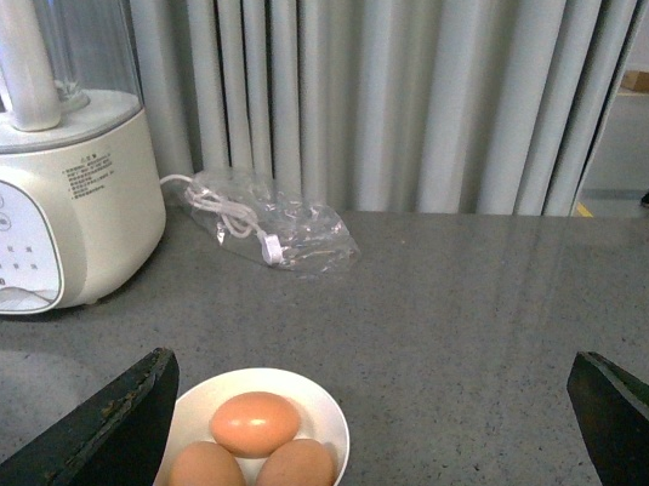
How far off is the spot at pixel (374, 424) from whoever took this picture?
0.351 metres
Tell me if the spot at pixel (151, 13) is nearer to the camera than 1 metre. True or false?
true
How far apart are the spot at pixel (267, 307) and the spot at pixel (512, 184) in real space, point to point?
0.391 metres
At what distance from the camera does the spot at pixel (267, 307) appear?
0.476 metres
